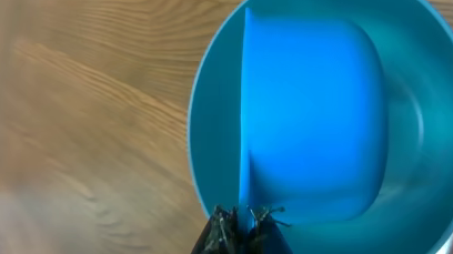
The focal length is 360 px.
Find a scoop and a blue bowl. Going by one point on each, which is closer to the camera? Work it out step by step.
Scoop: pixel (314, 104), depth ≈ 10.9 cm
Blue bowl: pixel (361, 252), depth ≈ 19.1 cm
Compare the depths: 10.9 < 19.1
Closer to the camera: scoop
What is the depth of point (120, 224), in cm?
44.5
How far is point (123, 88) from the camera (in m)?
0.48
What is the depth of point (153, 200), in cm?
41.0
